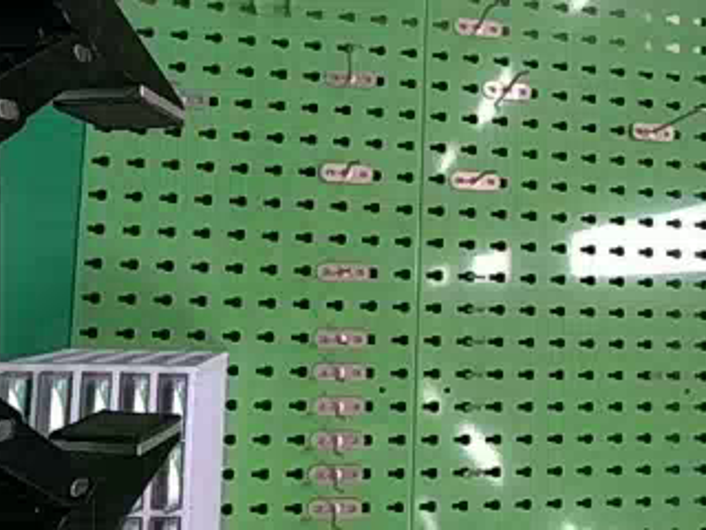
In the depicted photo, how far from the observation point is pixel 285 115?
73.9 cm

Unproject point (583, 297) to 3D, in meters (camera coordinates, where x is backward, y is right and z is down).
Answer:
(-0.729, 0.369, 0.051)

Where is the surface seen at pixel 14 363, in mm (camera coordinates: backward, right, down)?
(-574, -384, 112)

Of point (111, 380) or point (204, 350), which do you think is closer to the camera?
point (111, 380)

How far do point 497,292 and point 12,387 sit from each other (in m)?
0.629

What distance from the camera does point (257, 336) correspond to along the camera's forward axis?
72.0cm

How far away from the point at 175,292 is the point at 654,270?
75.0cm

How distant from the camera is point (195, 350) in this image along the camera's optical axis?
71.5cm

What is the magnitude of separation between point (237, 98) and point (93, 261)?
1.064 ft

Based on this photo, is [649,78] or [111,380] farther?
[649,78]

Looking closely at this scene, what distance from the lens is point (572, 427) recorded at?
719 mm

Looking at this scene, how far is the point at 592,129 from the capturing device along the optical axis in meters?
0.754

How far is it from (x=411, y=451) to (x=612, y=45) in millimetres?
733

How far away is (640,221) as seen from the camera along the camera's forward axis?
751 millimetres

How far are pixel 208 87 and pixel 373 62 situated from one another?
0.836 ft

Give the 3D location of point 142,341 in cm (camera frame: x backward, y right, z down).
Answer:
(-71.5, -30.2, 11.1)

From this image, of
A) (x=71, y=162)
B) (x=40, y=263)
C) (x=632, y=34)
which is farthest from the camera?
(x=632, y=34)

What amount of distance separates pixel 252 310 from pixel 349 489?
0.996 ft

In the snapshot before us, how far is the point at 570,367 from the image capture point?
0.723 m

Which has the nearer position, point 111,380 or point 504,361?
point 111,380

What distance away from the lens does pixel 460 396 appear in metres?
0.719

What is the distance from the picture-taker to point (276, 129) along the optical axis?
29.02 inches

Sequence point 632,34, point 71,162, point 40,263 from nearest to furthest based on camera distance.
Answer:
1. point 40,263
2. point 71,162
3. point 632,34
